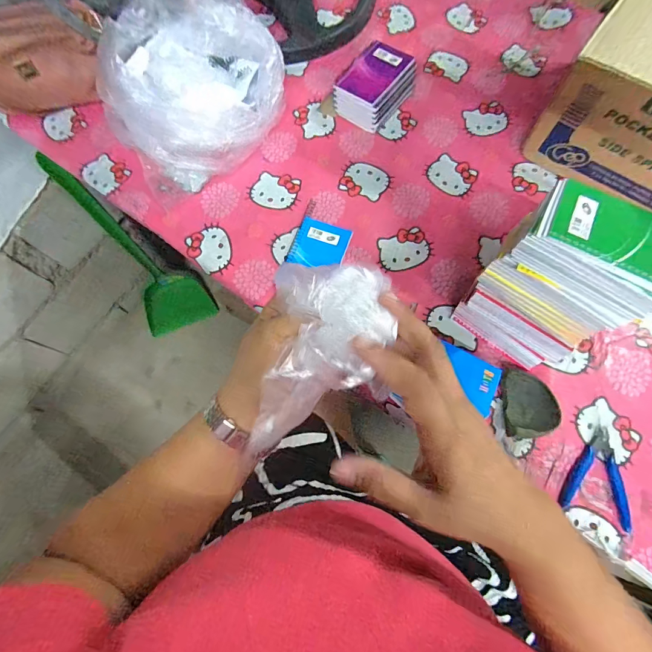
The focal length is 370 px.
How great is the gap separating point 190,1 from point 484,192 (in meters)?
0.531

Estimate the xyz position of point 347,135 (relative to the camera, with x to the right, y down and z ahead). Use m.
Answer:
(0.039, -0.343, 0.664)

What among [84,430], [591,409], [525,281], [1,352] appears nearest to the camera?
[525,281]

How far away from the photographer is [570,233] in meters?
0.341

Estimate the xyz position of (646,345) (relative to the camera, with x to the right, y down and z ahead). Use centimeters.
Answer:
(46.8, 2.9, 53.8)

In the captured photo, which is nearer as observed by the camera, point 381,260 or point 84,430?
point 381,260

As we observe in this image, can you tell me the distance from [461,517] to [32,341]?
120.7 centimetres

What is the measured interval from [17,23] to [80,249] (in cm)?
57.4

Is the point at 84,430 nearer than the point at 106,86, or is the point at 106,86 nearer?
the point at 106,86

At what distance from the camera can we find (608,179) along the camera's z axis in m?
0.584

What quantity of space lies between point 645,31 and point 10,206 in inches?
43.66

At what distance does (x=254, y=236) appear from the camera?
1.968ft

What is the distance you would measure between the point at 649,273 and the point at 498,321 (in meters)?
0.168

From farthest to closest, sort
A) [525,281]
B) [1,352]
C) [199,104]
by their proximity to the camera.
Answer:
[1,352] → [199,104] → [525,281]

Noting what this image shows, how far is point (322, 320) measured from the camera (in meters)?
0.248

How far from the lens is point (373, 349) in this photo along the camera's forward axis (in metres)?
0.208

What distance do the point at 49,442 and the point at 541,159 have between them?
5.091ft

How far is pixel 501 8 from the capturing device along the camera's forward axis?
2.438 ft

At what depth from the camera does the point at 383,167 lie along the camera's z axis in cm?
64.1

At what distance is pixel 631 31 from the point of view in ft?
1.207

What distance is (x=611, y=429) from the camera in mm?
504

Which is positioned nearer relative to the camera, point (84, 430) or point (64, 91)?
point (64, 91)

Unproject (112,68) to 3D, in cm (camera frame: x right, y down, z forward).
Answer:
(-30.3, -36.7, 52.4)
